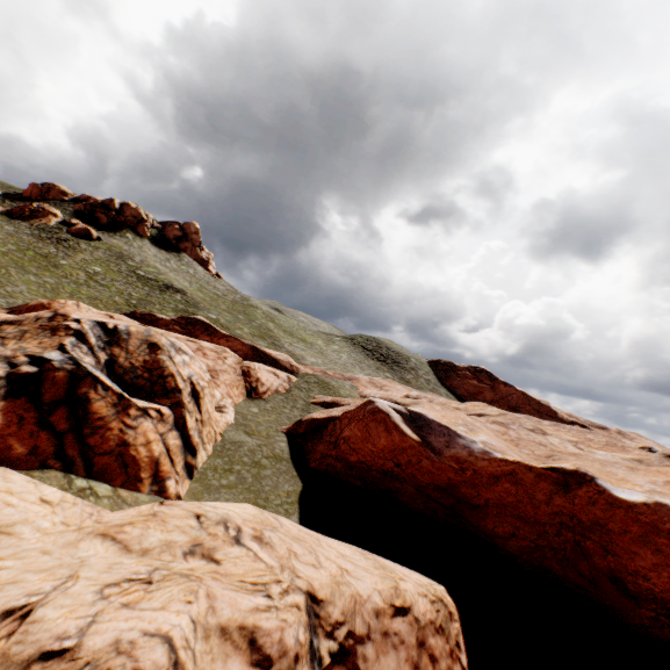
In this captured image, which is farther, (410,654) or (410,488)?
(410,488)

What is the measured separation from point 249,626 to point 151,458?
9.73m

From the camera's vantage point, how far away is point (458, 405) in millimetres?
32975

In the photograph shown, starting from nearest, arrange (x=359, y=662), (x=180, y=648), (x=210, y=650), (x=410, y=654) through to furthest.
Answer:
(x=180, y=648), (x=210, y=650), (x=359, y=662), (x=410, y=654)

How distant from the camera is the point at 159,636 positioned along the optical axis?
7159 millimetres

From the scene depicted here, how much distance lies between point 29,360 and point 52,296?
76.1ft

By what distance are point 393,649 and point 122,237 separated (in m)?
64.7

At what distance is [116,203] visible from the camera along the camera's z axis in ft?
204

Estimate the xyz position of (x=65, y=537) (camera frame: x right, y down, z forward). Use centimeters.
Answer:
(-722, 544, 1003)

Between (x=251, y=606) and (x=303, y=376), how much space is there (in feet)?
97.2

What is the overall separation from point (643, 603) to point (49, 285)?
4827cm

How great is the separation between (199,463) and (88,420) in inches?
252

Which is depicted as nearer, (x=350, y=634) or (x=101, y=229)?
(x=350, y=634)

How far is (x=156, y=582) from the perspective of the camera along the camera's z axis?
8800 mm

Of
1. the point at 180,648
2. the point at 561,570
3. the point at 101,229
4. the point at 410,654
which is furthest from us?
the point at 101,229

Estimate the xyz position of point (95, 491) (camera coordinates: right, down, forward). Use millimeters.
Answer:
(-8762, 5780, 13720)

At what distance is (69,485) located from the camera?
1317 centimetres

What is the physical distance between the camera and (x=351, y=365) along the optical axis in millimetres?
54566

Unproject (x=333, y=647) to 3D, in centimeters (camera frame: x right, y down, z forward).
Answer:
(-2, 851, 999)

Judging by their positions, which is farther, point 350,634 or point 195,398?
point 195,398

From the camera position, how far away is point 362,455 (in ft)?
72.5

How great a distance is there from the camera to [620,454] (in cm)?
3741

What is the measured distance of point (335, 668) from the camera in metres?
9.81
